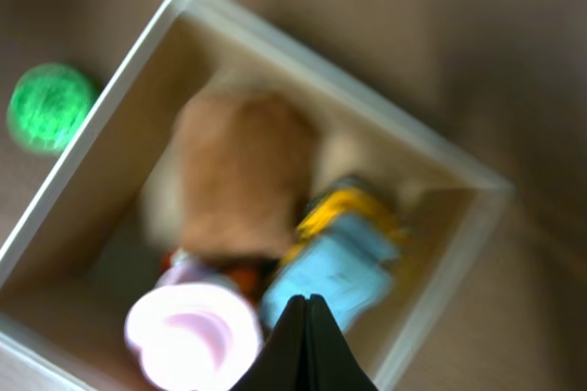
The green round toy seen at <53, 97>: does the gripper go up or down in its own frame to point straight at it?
Up
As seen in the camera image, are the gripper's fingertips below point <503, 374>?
No
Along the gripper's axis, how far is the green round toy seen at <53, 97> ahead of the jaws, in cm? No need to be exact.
16 centimeters
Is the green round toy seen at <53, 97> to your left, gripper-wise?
Yes
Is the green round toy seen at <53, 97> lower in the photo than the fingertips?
No
